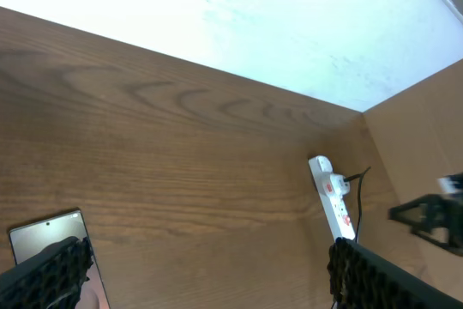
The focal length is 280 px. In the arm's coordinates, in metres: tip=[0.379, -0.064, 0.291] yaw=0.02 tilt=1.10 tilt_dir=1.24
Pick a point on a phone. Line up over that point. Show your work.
Phone: at (33, 236)
Spot straight below the gripper: (59, 295)
Error right in the picture ~ -0.043 m
Error up in the picture ~ 0.057 m
Picture right, in the arm's axes = (cos(yaw), sin(yaw)) = (cos(0.02), sin(0.02)) = (1.000, 0.020)
Picture up, in the arm's axes = (-sin(yaw), cos(yaw)) = (-0.020, 1.000)
Move = error right * picture right + error up * picture up = -0.043 * (1.000, 0.020) + 0.057 * (-0.020, 1.000) = (-0.044, 0.056) m
Target = tip + move = (0.379, -0.064) + (-0.044, 0.056) = (0.335, -0.008) m
Length of the move = sqrt((-0.044)**2 + 0.056**2) = 0.071 m
Lined up before moving (within 0.02 m)? 0.071 >= 0.02, so no
